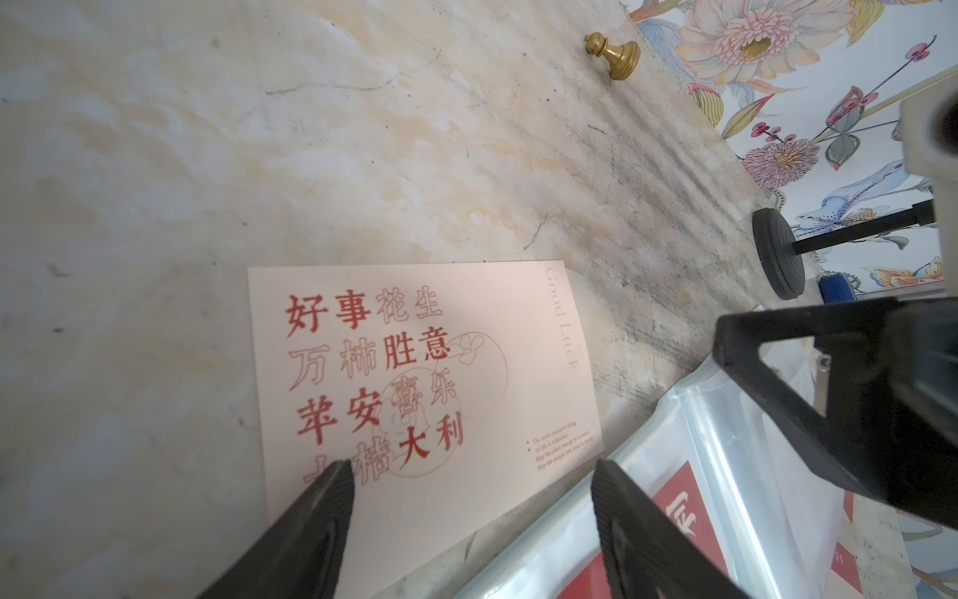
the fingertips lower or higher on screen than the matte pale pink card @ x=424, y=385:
lower
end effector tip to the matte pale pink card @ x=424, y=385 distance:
3.6 centimetres
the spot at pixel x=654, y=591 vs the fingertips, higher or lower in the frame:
lower
